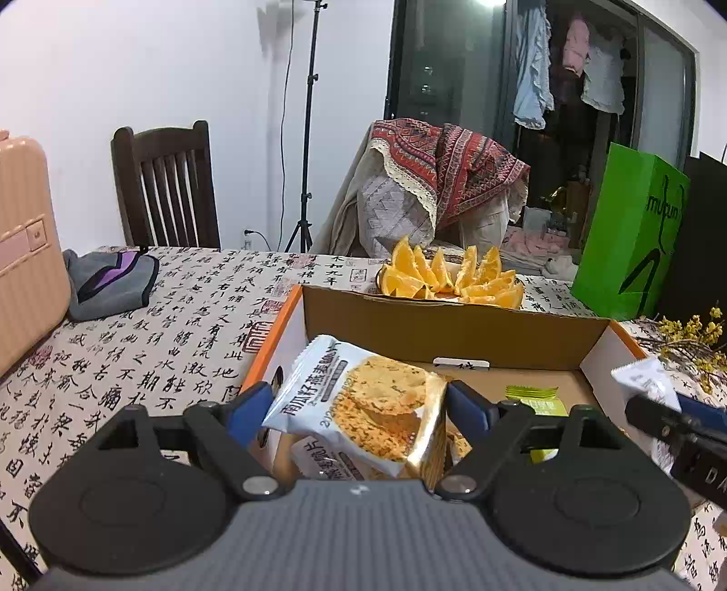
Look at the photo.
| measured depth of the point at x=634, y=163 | 34.2 cm |
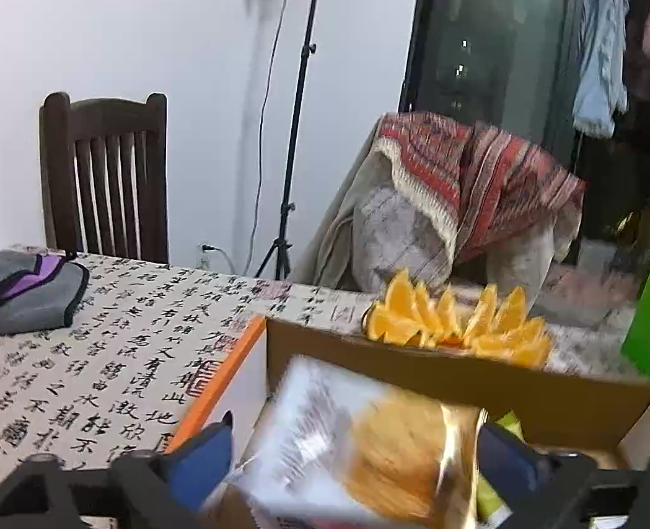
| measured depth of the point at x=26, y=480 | 7.3 cm |
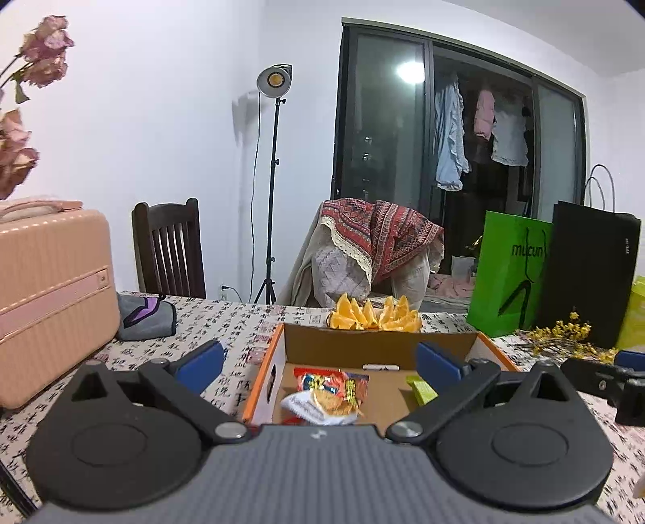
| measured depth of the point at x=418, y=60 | 176.3 cm |
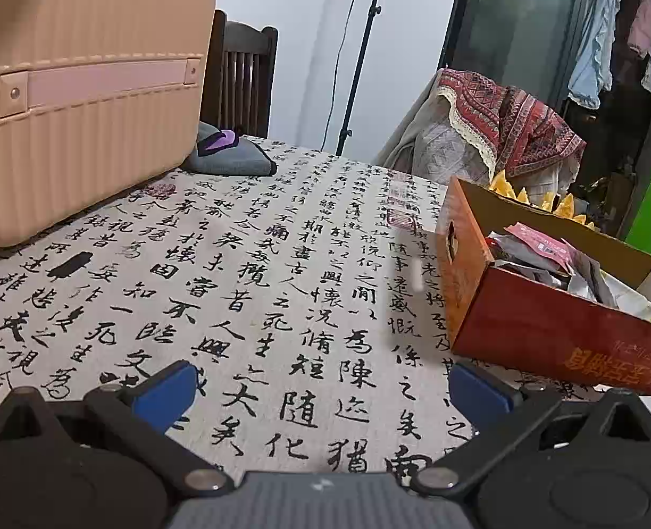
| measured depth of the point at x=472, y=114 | 107.8 cm |
